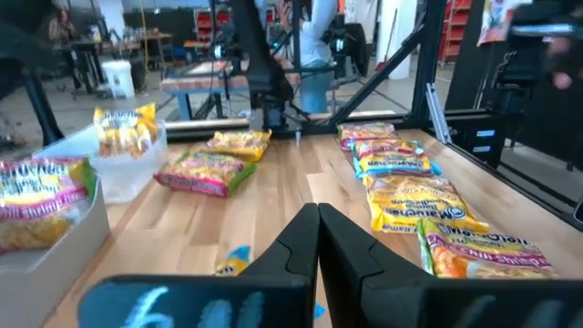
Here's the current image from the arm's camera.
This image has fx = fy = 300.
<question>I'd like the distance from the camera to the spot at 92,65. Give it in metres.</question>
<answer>~5.038 metres</answer>
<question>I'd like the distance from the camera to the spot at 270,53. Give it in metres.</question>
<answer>~0.612 metres</answer>
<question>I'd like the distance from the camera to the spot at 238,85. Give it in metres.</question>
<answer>~1.634 metres</answer>
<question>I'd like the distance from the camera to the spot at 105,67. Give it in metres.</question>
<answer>~4.871 metres</answer>
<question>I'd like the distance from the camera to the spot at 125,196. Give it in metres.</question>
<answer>~0.465 metres</answer>
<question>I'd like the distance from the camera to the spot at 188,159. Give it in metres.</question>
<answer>~0.531 metres</answer>
